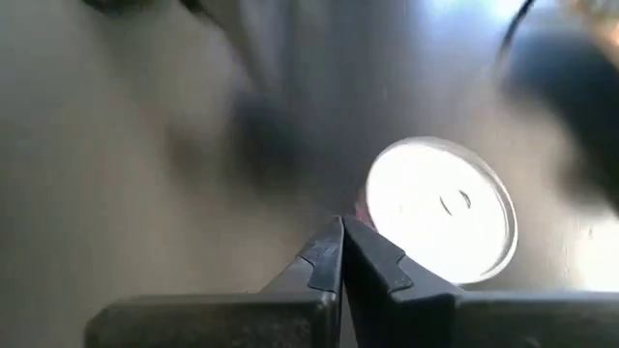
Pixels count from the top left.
[request] Check: point (283, 101) nearer than 60 cm to camera? True or false?
[reply] True
[request] Which of these two is further from the camera: point (57, 140), point (355, 55)?
[reply] Point (355, 55)
[request] Estimate the distance between the camera and point (122, 217). (Unit: centimetres)
[reply] 18.4 cm
[request] Length of the straight line joining point (424, 71) and point (355, 55) (centimetres)?
[reply] 6.3 cm
[request] how far away is point (342, 90) from the camera in this shot
(Unit: centimetres)
[reply] 25.7 cm
[request] Which of point (197, 165) and point (424, 71) is at the front, depth-wise?
[reply] Point (197, 165)
